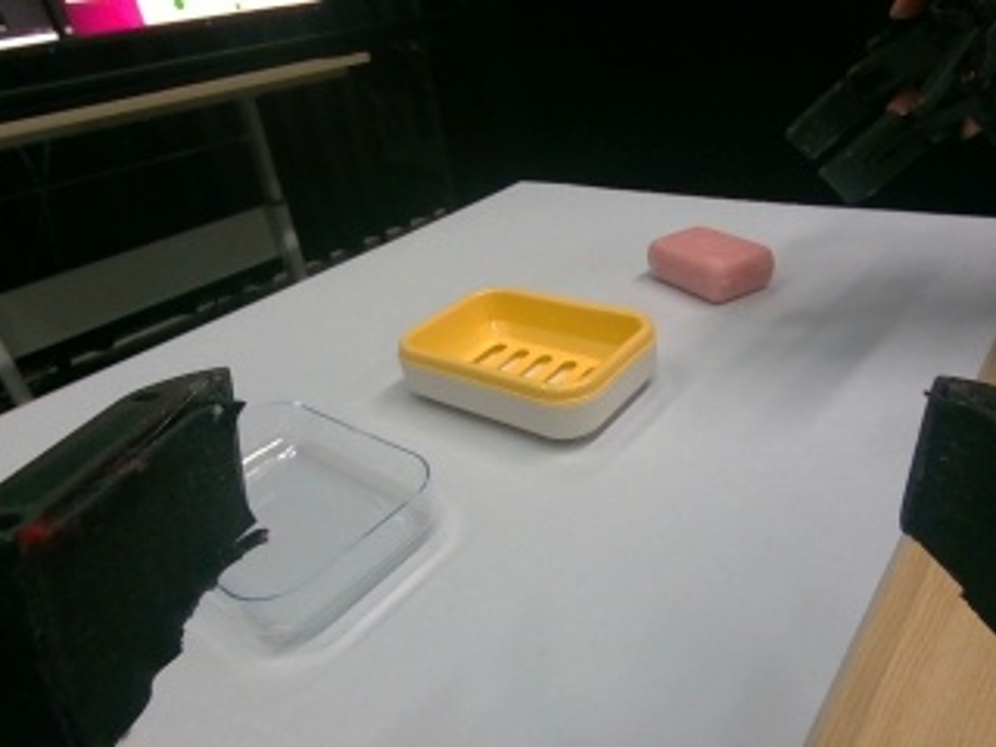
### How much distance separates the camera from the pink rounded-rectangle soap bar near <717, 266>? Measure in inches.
17.6 in

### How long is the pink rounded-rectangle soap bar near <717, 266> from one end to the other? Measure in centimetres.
8.5 cm

